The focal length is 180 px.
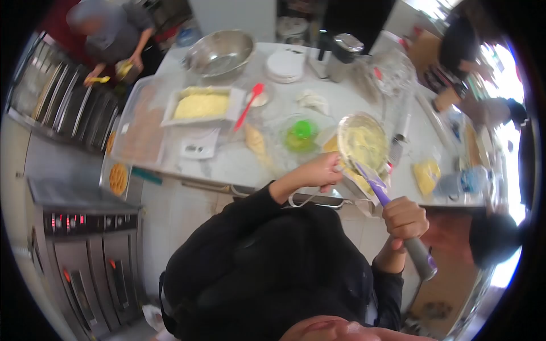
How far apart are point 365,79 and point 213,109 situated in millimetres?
550

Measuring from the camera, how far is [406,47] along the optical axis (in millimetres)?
1676

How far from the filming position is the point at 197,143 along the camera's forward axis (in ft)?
1.670

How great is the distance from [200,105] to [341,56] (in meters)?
0.473

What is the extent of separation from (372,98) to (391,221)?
1.828 ft

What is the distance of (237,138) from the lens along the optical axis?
0.524 m

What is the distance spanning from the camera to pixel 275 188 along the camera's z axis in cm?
32.2

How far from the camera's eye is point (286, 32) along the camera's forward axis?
1352 mm

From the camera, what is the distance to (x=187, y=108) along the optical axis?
46.1 cm

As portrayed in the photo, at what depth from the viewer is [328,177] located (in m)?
0.305

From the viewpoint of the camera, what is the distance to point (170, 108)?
461 millimetres

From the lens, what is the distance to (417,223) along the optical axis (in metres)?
0.152

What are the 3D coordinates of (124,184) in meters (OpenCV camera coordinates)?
(-0.896, 0.118, 0.826)

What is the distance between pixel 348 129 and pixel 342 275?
13.16 inches

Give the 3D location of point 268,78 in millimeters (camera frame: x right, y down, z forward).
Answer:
(6, -310, 570)

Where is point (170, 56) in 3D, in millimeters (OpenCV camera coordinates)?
(-448, -516, 609)
